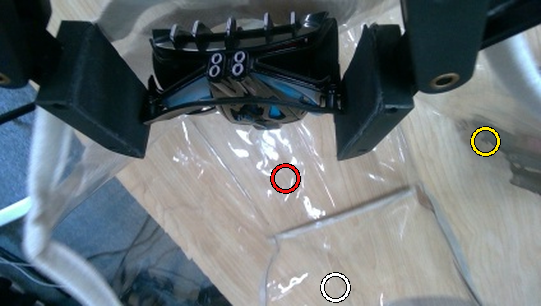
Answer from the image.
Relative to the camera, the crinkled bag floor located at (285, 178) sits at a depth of three hundred thirty-three millimetres.
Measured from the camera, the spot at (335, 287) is four hundred thirty millimetres away.
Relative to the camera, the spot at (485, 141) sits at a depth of two hundred ninety-one millimetres.
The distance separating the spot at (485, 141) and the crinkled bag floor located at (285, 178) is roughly two hundred nineteen millimetres.
